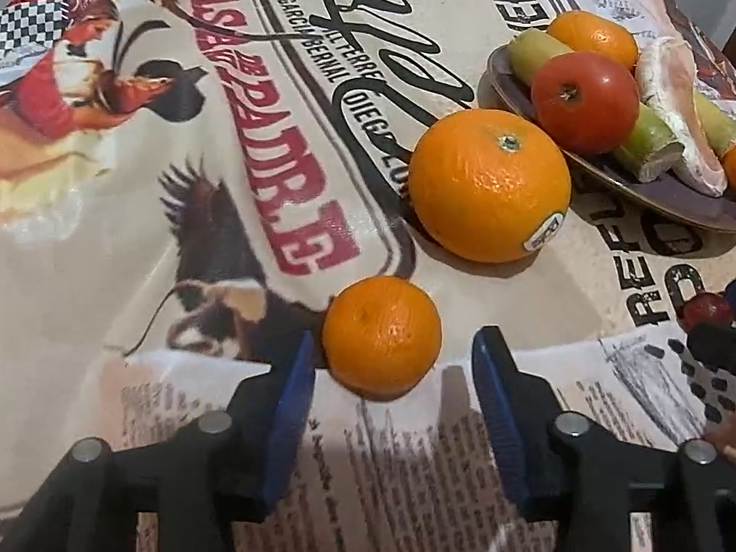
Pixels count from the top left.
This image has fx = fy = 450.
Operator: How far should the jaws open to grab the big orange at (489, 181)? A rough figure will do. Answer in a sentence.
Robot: It's about 6 cm across.
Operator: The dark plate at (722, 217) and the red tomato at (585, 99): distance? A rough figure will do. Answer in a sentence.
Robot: That's roughly 11 cm.
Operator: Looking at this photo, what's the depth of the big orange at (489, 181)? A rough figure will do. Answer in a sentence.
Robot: It's roughly 15 cm from the lens.
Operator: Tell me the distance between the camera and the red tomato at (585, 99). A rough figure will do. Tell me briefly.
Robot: Around 17 cm.
